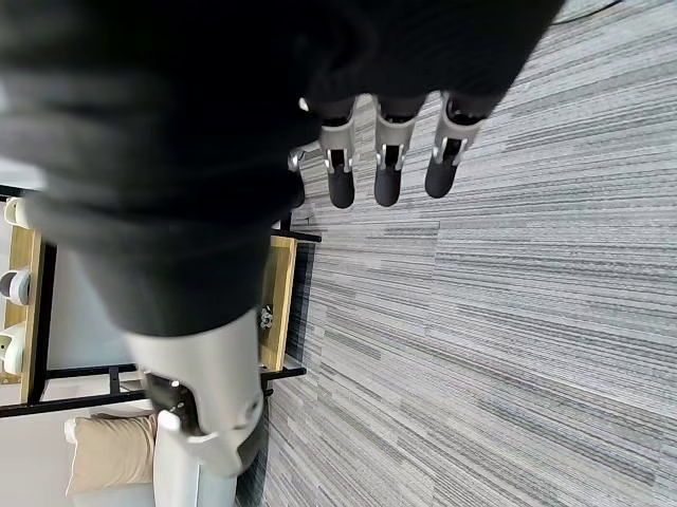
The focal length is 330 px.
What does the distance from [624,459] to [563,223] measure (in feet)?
1.214

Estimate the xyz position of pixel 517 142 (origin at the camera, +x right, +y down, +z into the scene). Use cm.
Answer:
(37.5, -24.9, 63.6)

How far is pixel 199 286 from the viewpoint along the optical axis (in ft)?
0.185

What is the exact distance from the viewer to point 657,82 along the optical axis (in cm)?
46.8

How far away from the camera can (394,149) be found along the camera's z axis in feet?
0.458

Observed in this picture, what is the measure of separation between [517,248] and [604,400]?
0.278 meters

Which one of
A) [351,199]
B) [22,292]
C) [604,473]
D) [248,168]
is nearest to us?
[248,168]

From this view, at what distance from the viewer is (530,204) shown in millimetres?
612

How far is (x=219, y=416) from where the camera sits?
0.232 ft

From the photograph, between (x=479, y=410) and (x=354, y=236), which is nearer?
(x=479, y=410)

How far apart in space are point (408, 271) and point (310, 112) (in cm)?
81.1

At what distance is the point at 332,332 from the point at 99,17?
1.068 metres

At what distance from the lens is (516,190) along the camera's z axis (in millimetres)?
632

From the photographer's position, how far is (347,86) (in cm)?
6.5

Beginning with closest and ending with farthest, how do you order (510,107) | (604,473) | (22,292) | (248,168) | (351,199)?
(248,168) < (351,199) < (604,473) < (510,107) < (22,292)

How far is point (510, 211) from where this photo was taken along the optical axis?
640mm

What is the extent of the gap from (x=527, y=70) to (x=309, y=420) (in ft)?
3.705

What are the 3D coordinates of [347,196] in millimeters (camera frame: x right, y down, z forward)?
(14, -41, 181)

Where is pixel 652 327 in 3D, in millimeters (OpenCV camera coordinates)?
(467, 81, 463)

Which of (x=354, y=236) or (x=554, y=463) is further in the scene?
(x=354, y=236)

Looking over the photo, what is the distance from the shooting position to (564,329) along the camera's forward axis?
554 mm

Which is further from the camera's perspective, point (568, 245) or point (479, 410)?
point (479, 410)

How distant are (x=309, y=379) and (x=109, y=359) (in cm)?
65.5
